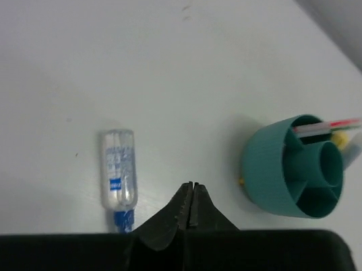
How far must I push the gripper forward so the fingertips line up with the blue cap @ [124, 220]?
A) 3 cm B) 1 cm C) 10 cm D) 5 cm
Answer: D
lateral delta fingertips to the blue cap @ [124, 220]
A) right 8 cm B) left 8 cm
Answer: B
